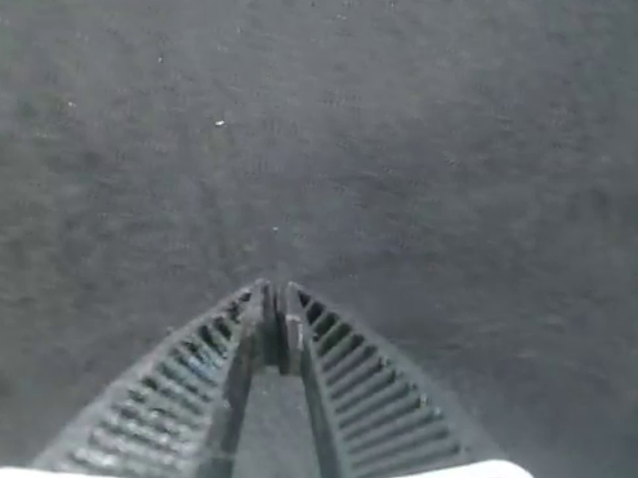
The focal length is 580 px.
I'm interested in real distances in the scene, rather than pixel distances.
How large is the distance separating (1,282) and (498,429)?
5.44 inches

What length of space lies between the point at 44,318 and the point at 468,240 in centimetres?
11.5

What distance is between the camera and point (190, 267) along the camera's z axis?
0.156 metres

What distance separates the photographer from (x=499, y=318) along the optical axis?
15.4 cm

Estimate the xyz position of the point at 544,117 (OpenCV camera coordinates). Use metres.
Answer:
(0.058, -0.031, 0.152)

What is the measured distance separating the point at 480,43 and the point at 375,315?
7.6 cm

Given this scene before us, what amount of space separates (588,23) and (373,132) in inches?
2.44

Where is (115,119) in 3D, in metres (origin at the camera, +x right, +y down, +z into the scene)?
(-0.055, -0.033, 0.158)

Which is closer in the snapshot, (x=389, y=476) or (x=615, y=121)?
(x=389, y=476)

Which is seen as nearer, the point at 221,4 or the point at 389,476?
the point at 389,476

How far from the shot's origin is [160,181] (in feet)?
0.516

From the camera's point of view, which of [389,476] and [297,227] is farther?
[297,227]

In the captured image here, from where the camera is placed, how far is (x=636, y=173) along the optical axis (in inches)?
5.99

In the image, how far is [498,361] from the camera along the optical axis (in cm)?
15.4

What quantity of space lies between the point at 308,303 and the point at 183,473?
0.048 metres

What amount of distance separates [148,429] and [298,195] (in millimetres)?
80

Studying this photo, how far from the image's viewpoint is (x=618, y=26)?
151 mm

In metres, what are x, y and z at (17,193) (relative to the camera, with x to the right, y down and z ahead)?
(-0.082, -0.012, 0.160)

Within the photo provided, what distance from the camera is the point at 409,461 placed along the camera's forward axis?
0.277ft

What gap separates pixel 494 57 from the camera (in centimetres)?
15.3

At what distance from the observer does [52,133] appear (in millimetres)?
159
